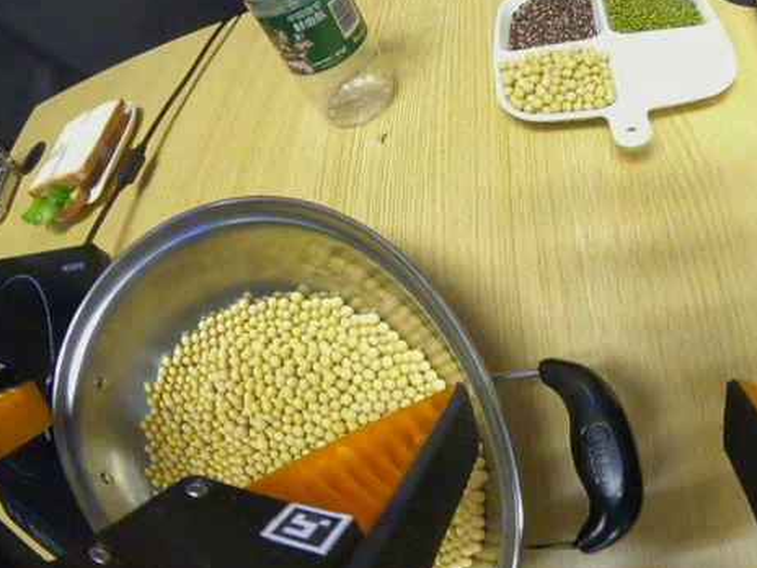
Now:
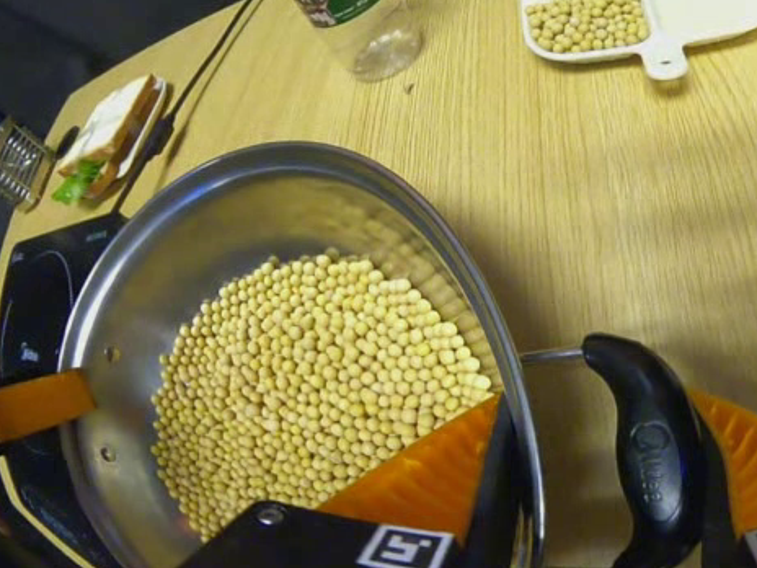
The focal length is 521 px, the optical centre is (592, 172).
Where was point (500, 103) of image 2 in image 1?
[471, 157]
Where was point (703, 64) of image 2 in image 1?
[666, 127]
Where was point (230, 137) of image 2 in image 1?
[203, 174]
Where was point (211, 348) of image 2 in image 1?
[193, 376]
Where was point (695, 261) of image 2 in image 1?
[654, 316]
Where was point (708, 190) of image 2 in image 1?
[667, 249]
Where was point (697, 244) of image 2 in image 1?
[655, 300]
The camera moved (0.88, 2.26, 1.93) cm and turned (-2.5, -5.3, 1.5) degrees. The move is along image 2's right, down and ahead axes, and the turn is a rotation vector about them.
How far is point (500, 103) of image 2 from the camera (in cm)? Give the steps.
Same point in image 1: (471, 157)
Lens distortion: too large to triangulate
Estimated depth: about 30.0 cm
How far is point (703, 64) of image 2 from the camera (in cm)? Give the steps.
Same point in image 1: (666, 127)
Lens distortion: too large to triangulate
Estimated depth: about 28.7 cm
